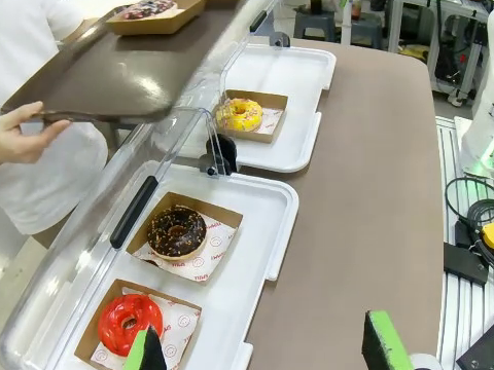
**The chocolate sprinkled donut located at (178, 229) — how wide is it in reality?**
Somewhere near 9.1 centimetres.

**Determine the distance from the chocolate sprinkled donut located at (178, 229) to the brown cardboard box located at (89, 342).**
Close to 21.7 centimetres.

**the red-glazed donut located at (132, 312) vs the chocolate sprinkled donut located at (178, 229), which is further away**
The chocolate sprinkled donut is more distant.

